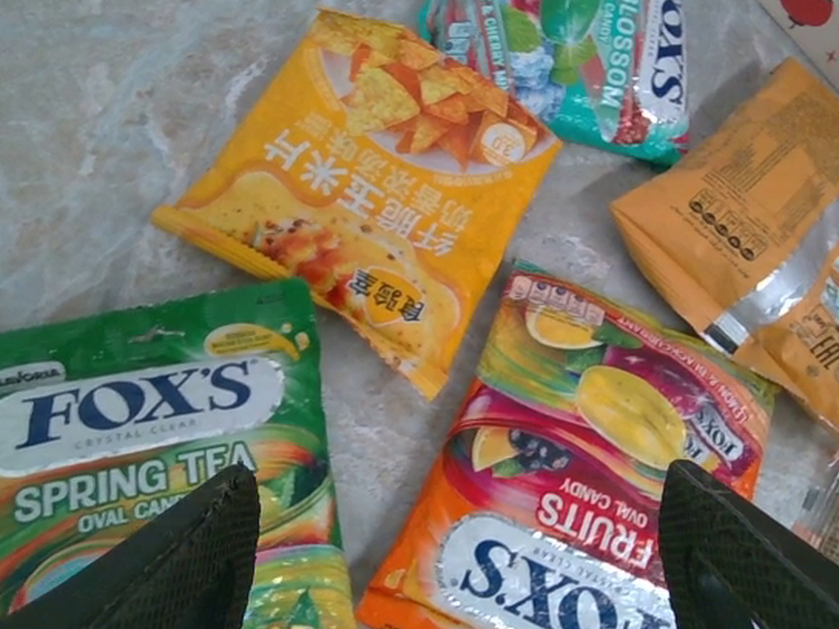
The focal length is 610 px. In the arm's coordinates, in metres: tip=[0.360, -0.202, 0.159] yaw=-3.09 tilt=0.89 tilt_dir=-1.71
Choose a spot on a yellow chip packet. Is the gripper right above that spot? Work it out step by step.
Yellow chip packet: at (380, 176)
Where the gripper would land: (373, 521)
Gap right in the picture: about -0.005 m
Gap up in the picture: about 0.141 m
Picture right, in the arm's axes = (cos(yaw), sin(yaw)) = (cos(-3.09), sin(-3.09)) = (-0.999, -0.052)
Picture up, in the arm's axes = (-sin(yaw), cos(yaw)) = (0.052, -0.999)
Move = gap right * picture right + gap up * picture up = -0.005 * (-0.999, -0.052) + 0.141 * (0.052, -0.999) = (0.012, -0.141) m
Target = tip + move = (0.360, -0.202) + (0.012, -0.141) = (0.372, -0.343) m
Length of the move = sqrt(0.012^2 + (-0.141)^2) = 0.142 m
Lined up (within 0.02 m)? 0.142 >= 0.02, so no
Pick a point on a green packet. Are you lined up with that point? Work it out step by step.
Green packet: at (94, 417)
Where the gripper would land: (373, 521)
Gap right in the picture: about -0.099 m
Gap up in the picture: about 0.033 m
Picture right, in the arm's axes = (cos(yaw), sin(yaw)) = (cos(-3.09), sin(-3.09)) = (-0.999, -0.052)
Picture up, in the arm's axes = (-sin(yaw), cos(yaw)) = (0.052, -0.999)
Move = gap right * picture right + gap up * picture up = -0.099 * (-0.999, -0.052) + 0.033 * (0.052, -0.999) = (0.101, -0.028) m
Target = tip + move = (0.360, -0.202) + (0.101, -0.028) = (0.461, -0.230) m
Length of the move = sqrt(0.101^2 + (-0.028)^2) = 0.105 m
Lined up (within 0.02 m)? 0.105 >= 0.02, so no
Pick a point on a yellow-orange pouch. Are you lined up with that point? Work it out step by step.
Yellow-orange pouch: at (790, 238)
Where the gripper would land: (373, 521)
Gap right in the picture: about 0.181 m
Gap up in the picture: about 0.119 m
Picture right, in the arm's axes = (cos(yaw), sin(yaw)) = (cos(-3.09), sin(-3.09)) = (-0.999, -0.052)
Picture up, in the arm's axes = (-sin(yaw), cos(yaw)) = (0.052, -0.999)
Move = gap right * picture right + gap up * picture up = 0.181 * (-0.999, -0.052) + 0.119 * (0.052, -0.999) = (-0.175, -0.128) m
Target = tip + move = (0.360, -0.202) + (-0.175, -0.128) = (0.185, -0.330) m
Length of the move = sqrt((-0.175)^2 + (-0.128)^2) = 0.217 m
Lined up (within 0.02 m)? 0.217 >= 0.02, so no
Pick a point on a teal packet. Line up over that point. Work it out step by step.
Teal packet: at (571, 22)
Where the gripper would land: (373, 521)
Gap right in the picture: about 0.085 m
Gap up in the picture: about 0.229 m
Picture right, in the arm's axes = (cos(yaw), sin(yaw)) = (cos(-3.09), sin(-3.09)) = (-0.999, -0.052)
Picture up, in the arm's axes = (-sin(yaw), cos(yaw)) = (0.052, -0.999)
Move = gap right * picture right + gap up * picture up = 0.085 * (-0.999, -0.052) + 0.229 * (0.052, -0.999) = (-0.073, -0.233) m
Target = tip + move = (0.360, -0.202) + (-0.073, -0.233) = (0.287, -0.435) m
Length of the move = sqrt((-0.073)^2 + (-0.233)^2) = 0.244 m
Lined up before the move (within 0.02 m)? 0.244 >= 0.02, so no
